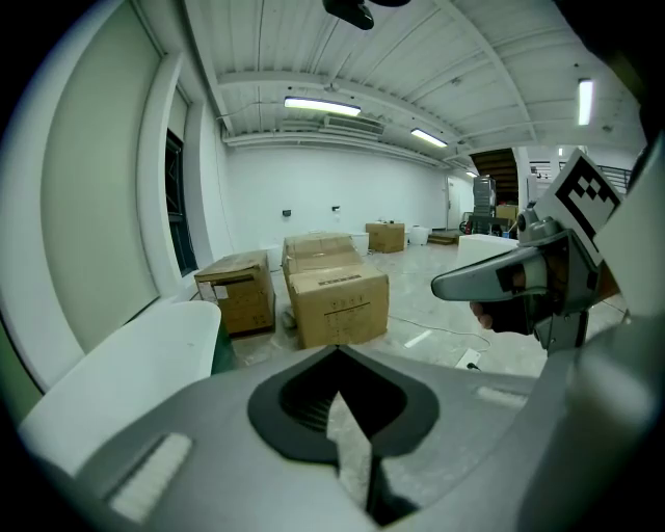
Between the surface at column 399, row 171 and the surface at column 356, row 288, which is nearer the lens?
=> the surface at column 356, row 288
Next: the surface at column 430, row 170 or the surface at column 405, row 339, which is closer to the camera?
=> the surface at column 405, row 339
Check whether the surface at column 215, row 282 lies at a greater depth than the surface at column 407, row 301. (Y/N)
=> N
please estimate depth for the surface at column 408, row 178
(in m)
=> approximately 3.66 m
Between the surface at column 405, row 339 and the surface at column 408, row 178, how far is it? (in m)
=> approximately 4.30 m
